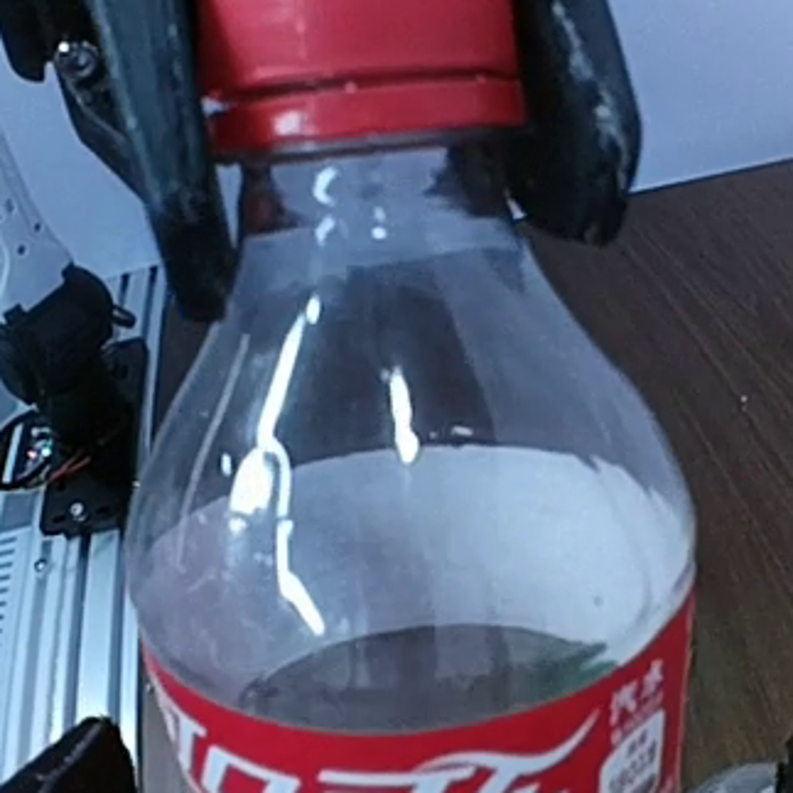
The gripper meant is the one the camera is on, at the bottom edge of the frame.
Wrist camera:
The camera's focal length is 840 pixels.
How much more must the gripper move forward for its fingers to be level with the red cap in millimeters? Number only.
5
What is the two-direction offset between the gripper axis and the red cap in millimeters? Number only. Use signs: + is right and up.
(-9, 83)
How far is the bottle near x=416, y=524 displaced sideways from the gripper fingers in millimeters? Number only. Use signs: + is right.
-4
quick one: wrist camera frame, up or down for the fingers to point at the bottle near x=416, y=524
up
